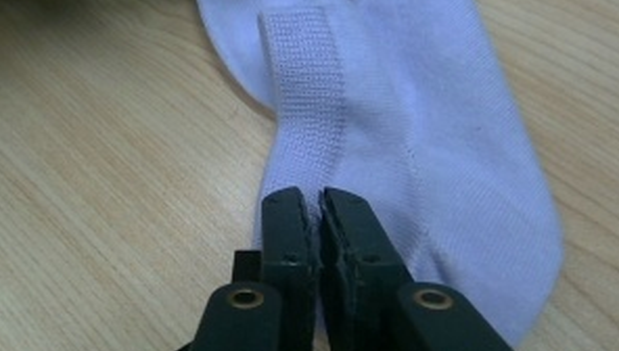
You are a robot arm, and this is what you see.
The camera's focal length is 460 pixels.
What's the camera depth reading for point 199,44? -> 14.2 cm.
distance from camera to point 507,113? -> 10.0 cm.
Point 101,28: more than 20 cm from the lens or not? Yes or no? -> No.
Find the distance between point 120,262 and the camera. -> 11.1 cm.
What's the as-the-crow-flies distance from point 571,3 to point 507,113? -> 7.6 cm.
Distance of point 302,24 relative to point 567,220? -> 8.2 cm.
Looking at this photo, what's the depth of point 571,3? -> 15.1 cm.
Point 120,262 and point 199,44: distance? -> 7.1 cm.
